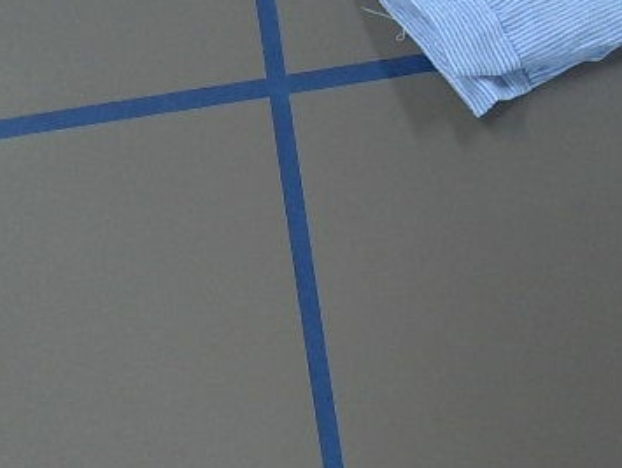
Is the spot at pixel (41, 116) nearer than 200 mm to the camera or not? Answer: No
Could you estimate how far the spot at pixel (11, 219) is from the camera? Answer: Roughly 428 mm.
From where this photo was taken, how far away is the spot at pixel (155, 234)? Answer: Its depth is about 420 mm.
